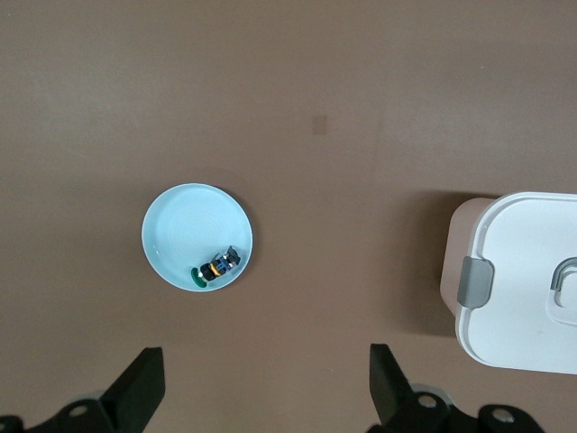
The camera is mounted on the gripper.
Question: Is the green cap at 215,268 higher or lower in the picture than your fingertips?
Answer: In the picture, the green cap at 215,268 appears higher than the fingertips.

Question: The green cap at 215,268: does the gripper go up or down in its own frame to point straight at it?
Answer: In the tool frame, pointing straight at the green cap at 215,268 requires the gripper to move down.

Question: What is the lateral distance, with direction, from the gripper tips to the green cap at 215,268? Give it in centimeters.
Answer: Best guess: 11.5 cm to the left.

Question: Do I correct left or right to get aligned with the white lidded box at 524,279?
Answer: The white lidded box at 524,279? right.

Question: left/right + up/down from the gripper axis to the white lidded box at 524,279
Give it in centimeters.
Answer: Move the gripper 30.1 cm to the right and 3.5 cm down.

